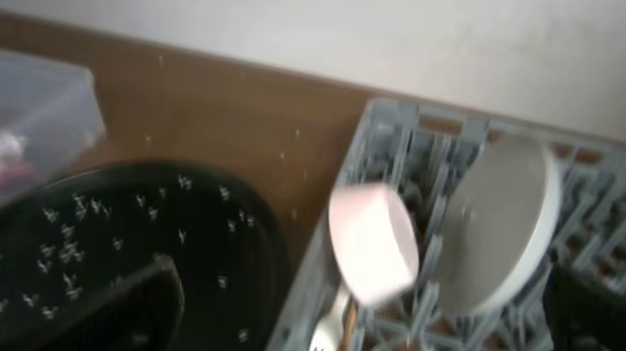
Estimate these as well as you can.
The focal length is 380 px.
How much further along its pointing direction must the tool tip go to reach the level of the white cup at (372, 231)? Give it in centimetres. 19.4
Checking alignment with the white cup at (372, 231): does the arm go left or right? right
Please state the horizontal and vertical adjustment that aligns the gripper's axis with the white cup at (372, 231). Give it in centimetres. 1.2 right, 13.4 down
